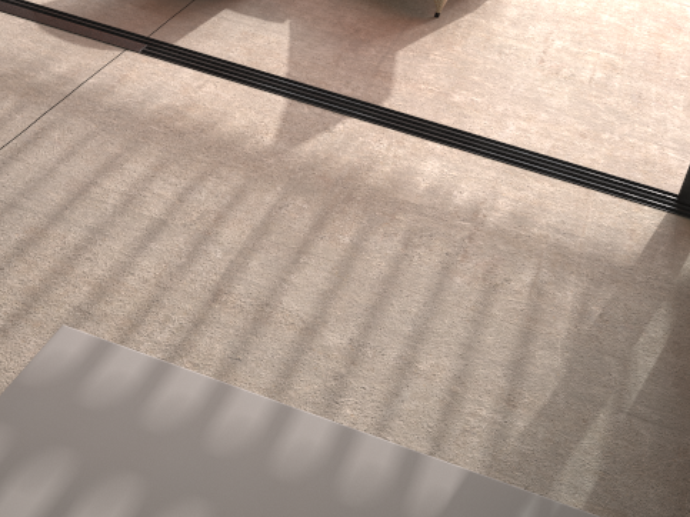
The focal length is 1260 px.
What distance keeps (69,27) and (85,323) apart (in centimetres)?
153

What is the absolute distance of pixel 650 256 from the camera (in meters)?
3.37

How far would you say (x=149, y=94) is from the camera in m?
3.58

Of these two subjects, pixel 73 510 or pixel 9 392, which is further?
pixel 9 392

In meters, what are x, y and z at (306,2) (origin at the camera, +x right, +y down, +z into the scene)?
(-0.14, -0.92, 4.50)

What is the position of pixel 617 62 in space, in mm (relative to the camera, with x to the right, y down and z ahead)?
(977, -708, 4586)

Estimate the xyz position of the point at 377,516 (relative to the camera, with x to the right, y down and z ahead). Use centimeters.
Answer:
(5, 39, 197)

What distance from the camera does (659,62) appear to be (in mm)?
4668

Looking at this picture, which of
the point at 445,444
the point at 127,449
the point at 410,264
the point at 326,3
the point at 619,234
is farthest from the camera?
the point at 326,3

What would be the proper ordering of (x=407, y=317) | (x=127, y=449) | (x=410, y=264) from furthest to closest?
(x=410, y=264) > (x=407, y=317) > (x=127, y=449)

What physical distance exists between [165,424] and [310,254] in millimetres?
1052

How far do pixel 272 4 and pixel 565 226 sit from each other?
5.04 ft

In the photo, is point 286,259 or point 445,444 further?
point 286,259

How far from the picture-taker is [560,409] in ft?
8.94

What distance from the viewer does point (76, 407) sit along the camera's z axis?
2.03 metres

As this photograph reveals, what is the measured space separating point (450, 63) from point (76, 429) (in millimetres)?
2590

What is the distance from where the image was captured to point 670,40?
4889mm

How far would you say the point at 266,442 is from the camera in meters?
2.06

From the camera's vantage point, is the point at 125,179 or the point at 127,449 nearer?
the point at 127,449

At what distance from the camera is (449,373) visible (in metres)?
2.75

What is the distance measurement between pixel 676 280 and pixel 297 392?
3.90 feet

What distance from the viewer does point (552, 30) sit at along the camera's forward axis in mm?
4738

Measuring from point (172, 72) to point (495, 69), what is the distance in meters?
1.17
